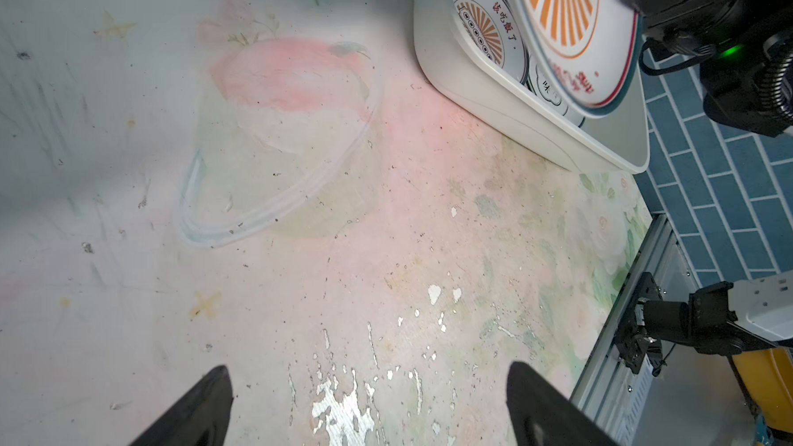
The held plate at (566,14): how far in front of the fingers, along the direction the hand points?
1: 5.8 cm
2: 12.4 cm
2

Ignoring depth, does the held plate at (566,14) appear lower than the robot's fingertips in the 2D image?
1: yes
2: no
2

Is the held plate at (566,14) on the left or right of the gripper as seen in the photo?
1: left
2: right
2

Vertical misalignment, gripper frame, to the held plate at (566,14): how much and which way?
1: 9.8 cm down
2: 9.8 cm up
2

